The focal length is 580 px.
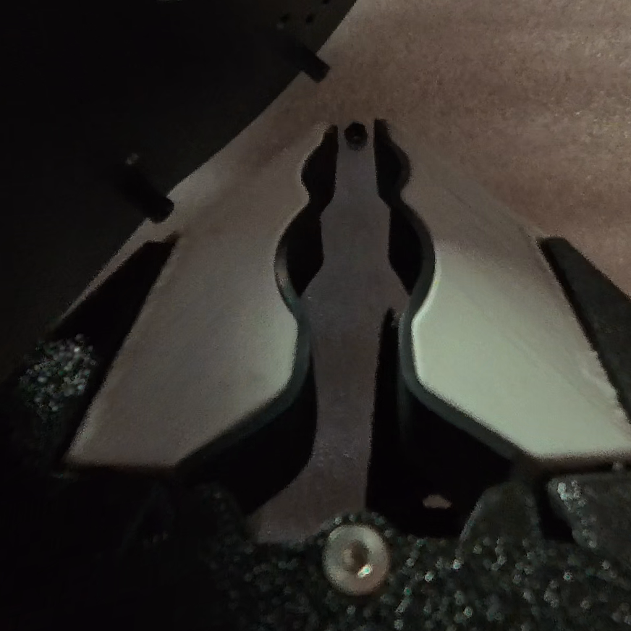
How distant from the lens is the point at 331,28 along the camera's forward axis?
0.148 m

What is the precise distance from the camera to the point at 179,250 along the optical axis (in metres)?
0.095

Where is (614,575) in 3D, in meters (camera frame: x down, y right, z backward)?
(0.022, 0.026, -0.055)

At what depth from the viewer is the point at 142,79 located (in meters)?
0.096

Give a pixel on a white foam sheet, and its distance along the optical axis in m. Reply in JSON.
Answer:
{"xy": [571, 18], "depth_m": 0.146}

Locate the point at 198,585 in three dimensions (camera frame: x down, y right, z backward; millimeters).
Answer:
(22, -9, -57)

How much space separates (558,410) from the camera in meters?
0.070

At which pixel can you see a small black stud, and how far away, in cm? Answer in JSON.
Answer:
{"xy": [354, 135], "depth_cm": 15.2}

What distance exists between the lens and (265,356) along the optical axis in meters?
0.079

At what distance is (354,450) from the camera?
0.514 feet

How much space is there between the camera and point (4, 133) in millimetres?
80

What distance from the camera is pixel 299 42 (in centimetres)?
13.6
